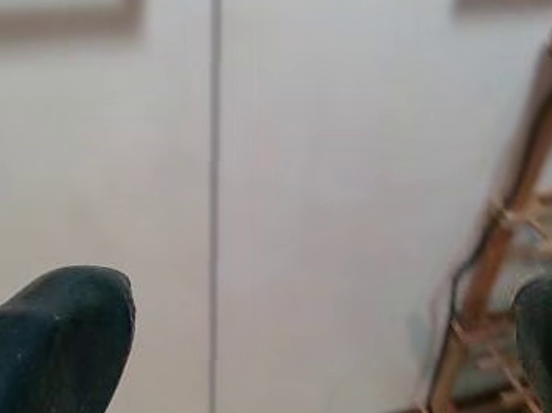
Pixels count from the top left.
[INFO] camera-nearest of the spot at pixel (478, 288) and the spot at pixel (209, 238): the spot at pixel (209, 238)
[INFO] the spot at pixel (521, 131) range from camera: 61.4 cm
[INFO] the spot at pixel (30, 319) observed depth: 7.4 cm
